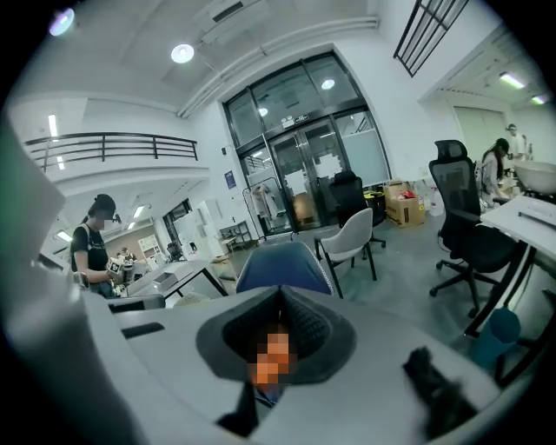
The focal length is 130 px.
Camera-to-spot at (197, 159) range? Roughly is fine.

3.4 m.

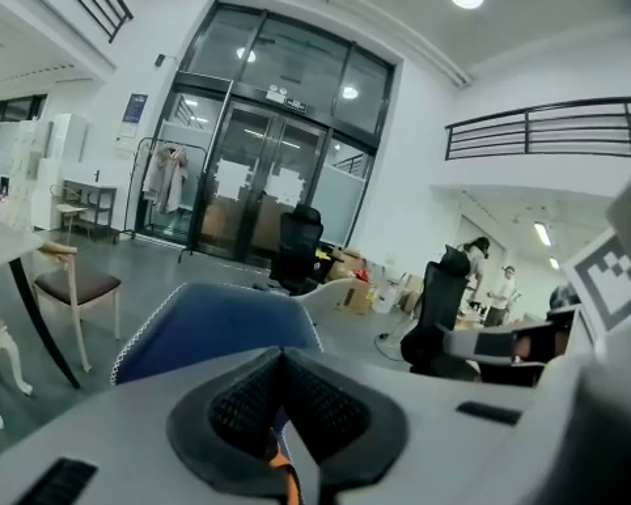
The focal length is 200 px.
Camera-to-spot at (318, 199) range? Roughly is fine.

3.0 m.

